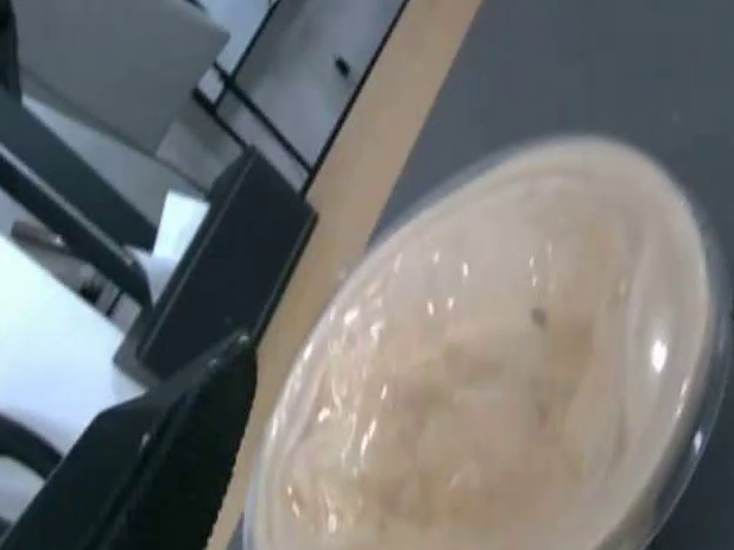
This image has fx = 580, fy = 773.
Input: Looking at this photo, what's the depth of the point at <208, 140> (millimeters)?
Output: approx. 2838 mm
Input: How much distance separates the camera from the point at <131, 225> (millimeters)?
Output: approx. 775 mm
Input: What's the camera-distance offset of the point at <430, 364> beyond the point at <656, 413> (millimeters)?
Output: approx. 117 mm
